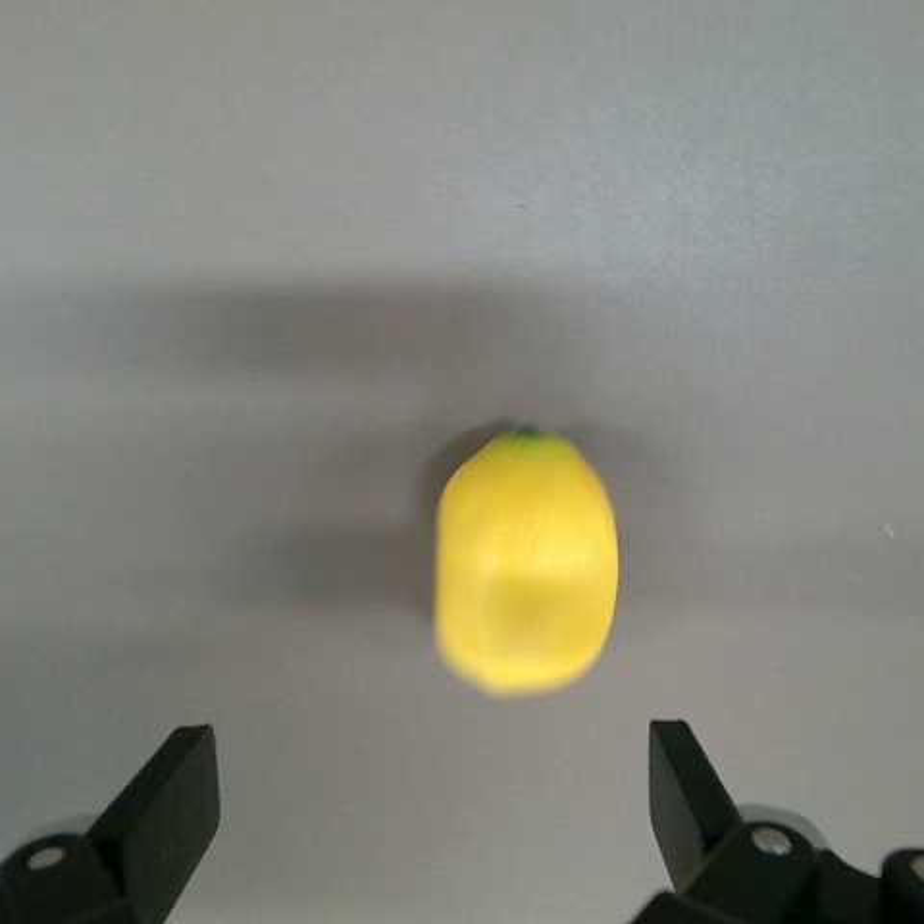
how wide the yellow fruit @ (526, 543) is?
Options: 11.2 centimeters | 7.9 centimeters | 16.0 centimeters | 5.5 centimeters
5.5 centimeters
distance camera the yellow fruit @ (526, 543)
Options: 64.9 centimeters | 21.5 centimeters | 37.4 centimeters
21.5 centimeters
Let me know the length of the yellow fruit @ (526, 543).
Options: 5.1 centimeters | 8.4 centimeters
8.4 centimeters
